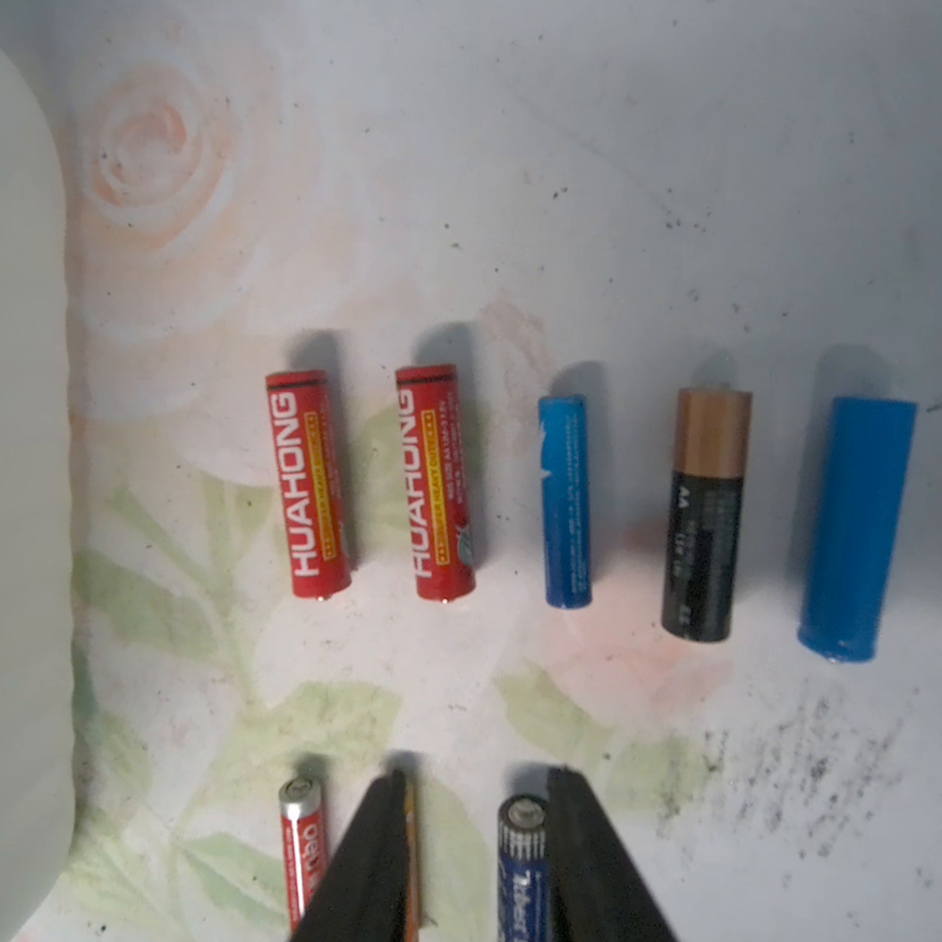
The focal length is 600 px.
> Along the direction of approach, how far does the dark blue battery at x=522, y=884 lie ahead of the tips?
Roughly 20 millimeters ahead of the tips.
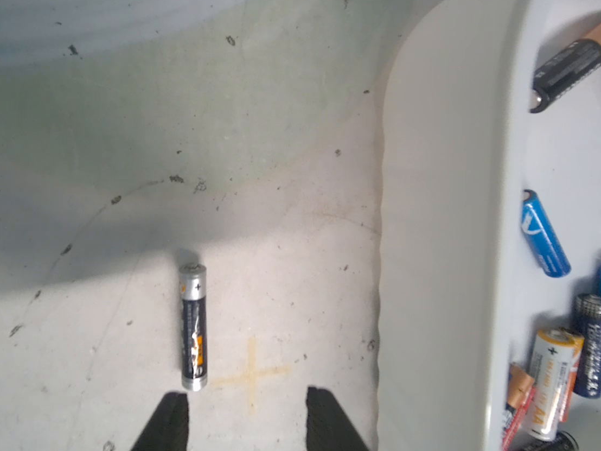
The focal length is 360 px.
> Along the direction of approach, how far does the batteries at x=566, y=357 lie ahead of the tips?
Roughly 54 millimeters ahead of the tips.
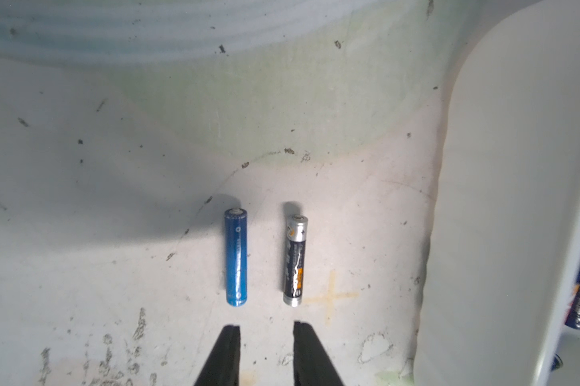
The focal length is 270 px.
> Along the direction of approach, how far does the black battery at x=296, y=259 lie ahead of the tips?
Roughly 34 millimeters ahead of the tips.
